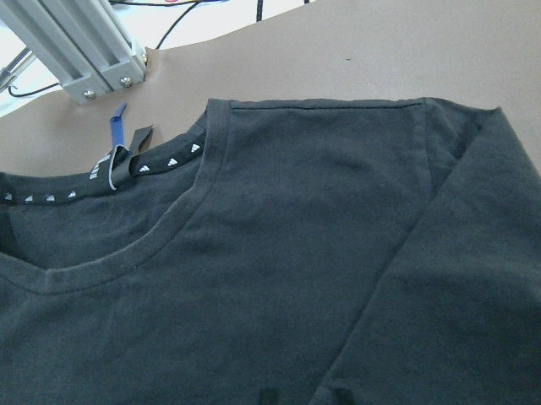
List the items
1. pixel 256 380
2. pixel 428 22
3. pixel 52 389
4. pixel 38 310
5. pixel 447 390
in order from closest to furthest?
pixel 447 390 < pixel 256 380 < pixel 52 389 < pixel 38 310 < pixel 428 22

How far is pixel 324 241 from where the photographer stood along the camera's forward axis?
22.1 centimetres

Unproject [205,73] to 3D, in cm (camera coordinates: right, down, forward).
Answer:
(-5.3, -10.3, 31.5)

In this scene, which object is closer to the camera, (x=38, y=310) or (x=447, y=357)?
(x=447, y=357)

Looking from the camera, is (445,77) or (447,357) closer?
(447,357)

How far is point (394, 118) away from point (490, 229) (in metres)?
0.086

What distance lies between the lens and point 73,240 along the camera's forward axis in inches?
10.50

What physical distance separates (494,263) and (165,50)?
0.967ft

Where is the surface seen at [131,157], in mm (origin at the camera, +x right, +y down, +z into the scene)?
(-99, -31, 277)

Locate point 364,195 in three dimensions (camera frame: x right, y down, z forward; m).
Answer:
(0.054, -0.003, 0.228)

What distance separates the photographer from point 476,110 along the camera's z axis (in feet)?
0.778

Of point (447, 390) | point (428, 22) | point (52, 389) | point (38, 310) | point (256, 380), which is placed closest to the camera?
point (447, 390)

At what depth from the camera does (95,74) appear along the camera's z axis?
1.011 ft

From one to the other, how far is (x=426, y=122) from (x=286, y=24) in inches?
6.03

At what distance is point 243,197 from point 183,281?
63mm

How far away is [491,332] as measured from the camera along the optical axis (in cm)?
17.6

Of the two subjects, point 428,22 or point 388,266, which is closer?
point 388,266

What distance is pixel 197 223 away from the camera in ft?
0.812

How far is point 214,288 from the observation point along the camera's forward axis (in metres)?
0.224

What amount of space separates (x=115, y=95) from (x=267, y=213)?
7.04 inches

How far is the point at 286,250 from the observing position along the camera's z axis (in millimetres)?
224

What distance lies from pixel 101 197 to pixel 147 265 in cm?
6.9

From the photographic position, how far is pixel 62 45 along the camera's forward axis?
283 millimetres
